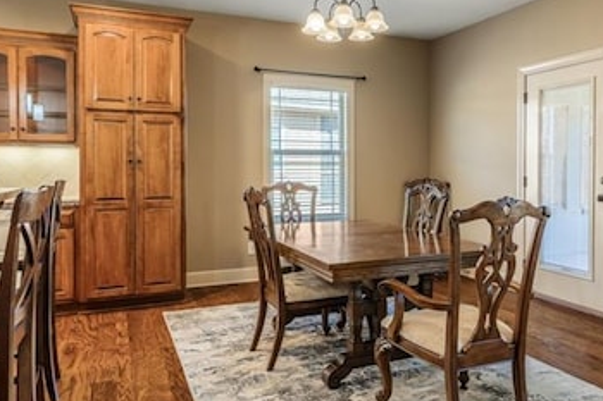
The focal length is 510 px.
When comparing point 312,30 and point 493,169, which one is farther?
point 493,169

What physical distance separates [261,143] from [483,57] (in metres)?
2.45

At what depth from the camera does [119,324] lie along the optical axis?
13.2 ft

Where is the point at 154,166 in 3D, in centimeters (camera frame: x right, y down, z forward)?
(-123, -30, 446)

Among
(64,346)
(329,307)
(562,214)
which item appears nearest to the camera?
(329,307)

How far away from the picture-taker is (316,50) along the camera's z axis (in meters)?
5.39

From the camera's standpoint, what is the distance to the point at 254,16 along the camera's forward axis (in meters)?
5.09

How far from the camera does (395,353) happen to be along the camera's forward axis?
2990 mm

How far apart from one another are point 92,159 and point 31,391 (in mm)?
2708

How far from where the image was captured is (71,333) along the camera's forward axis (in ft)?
12.6

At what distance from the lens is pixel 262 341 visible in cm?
349

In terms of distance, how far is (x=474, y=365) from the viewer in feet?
6.99

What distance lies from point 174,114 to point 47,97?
3.48 feet

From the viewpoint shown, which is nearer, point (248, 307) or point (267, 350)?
point (267, 350)

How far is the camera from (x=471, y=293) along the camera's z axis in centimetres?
448

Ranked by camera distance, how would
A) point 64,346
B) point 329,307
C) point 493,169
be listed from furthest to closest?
point 493,169
point 64,346
point 329,307

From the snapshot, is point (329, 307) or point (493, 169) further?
point (493, 169)

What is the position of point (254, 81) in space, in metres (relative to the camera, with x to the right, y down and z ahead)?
(-0.47, -1.22, 5.21)

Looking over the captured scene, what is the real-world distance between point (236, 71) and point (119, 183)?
5.35 ft

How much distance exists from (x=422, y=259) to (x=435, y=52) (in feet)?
13.1

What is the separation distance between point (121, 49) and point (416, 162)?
3.39 metres

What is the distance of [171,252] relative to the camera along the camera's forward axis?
179 inches

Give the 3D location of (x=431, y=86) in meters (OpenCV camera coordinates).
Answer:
(1.57, -1.37, 5.91)
